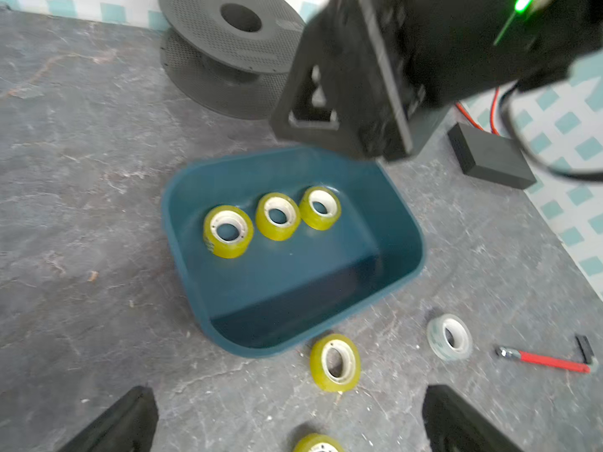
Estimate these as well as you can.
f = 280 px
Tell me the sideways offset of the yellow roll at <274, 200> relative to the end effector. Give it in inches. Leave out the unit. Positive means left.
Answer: 0.4
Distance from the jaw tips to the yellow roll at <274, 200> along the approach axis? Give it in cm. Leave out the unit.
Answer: 24.1
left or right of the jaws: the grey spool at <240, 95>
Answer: left
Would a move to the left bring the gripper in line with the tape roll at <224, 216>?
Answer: Yes
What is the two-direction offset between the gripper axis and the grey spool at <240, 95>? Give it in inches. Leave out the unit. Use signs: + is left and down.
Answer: 2.4, -3.3
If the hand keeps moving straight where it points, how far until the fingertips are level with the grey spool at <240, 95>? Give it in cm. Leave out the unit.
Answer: 37.7
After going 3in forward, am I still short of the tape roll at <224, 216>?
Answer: Yes
